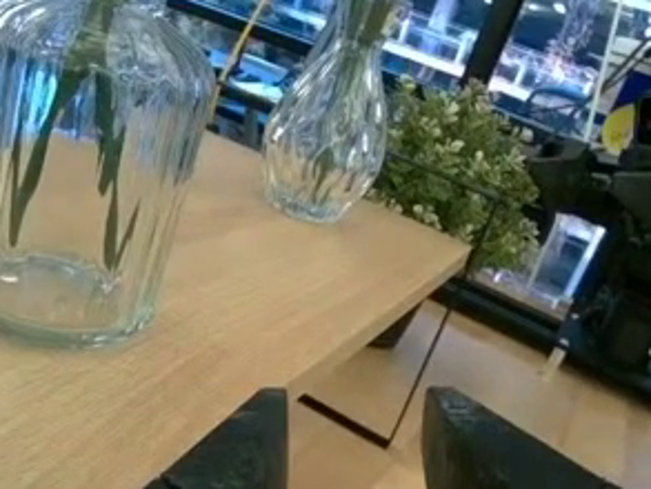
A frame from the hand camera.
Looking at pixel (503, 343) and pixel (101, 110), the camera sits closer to pixel (101, 110).
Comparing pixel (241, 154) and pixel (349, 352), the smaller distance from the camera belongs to pixel (349, 352).
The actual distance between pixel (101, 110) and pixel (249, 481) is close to 11.8 centimeters.
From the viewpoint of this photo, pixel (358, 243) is 36.6 centimeters away.
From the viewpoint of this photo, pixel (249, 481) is 7.1 centimeters away.
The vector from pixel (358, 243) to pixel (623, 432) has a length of 40.4 centimeters.
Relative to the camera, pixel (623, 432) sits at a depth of 64.2 centimeters.
